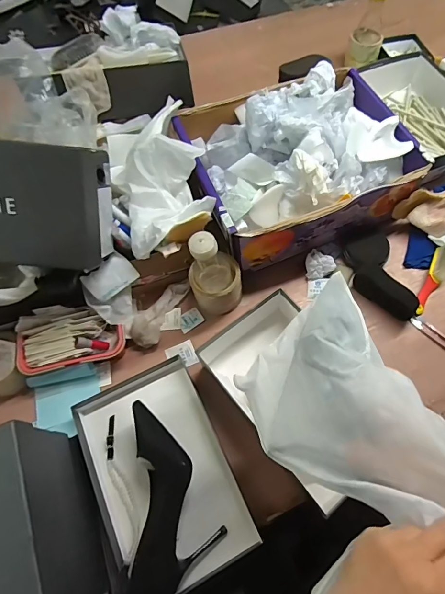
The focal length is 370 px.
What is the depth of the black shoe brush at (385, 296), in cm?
69.4
